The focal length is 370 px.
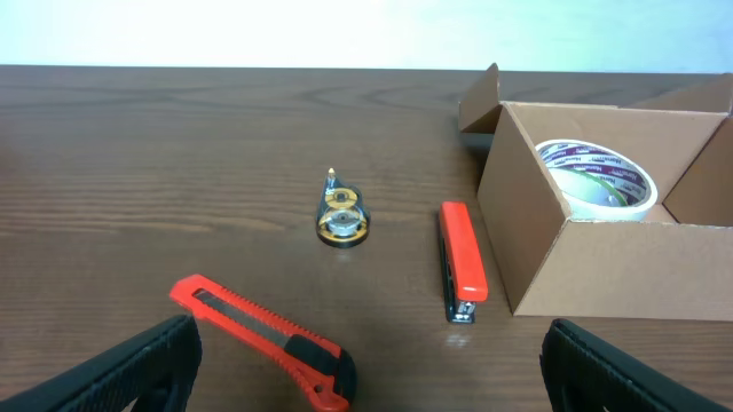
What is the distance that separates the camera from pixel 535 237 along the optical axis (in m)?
0.233

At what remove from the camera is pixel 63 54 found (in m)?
0.538

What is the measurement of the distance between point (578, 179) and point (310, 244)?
0.232 meters

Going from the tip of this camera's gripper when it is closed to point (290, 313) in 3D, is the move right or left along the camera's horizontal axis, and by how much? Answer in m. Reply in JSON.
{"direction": "left", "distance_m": 0.055}

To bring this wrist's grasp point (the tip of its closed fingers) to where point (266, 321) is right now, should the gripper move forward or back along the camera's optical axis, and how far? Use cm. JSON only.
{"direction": "forward", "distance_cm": 14.9}

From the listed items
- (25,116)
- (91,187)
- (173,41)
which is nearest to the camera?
(91,187)

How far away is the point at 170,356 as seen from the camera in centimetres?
8.4

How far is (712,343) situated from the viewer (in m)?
0.257

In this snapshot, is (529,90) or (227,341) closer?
(227,341)

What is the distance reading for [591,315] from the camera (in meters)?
0.266

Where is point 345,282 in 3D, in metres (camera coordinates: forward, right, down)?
(0.282, -0.019, 0.057)

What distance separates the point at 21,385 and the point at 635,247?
0.365 m

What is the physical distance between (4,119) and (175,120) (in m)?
0.194

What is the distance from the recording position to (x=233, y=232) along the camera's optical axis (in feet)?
1.029

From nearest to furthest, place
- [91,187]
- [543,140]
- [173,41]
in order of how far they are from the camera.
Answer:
[543,140]
[91,187]
[173,41]

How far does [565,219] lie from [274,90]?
1.397ft

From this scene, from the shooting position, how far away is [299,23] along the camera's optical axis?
533mm

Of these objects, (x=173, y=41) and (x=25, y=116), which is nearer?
(x=25, y=116)

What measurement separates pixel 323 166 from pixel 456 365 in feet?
0.765

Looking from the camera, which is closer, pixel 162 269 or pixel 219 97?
pixel 162 269

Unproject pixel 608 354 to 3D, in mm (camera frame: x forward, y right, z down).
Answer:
(74, 48, 30)

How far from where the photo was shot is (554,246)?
213 mm

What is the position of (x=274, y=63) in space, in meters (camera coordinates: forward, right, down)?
(0.569, -0.147, -0.220)

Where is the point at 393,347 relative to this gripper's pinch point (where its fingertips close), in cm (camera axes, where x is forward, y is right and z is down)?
(15.0, 1.6, 5.9)

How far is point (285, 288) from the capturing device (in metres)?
0.274

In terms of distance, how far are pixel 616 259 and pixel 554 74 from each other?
482 mm

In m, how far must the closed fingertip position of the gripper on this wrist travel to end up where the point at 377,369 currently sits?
0.155
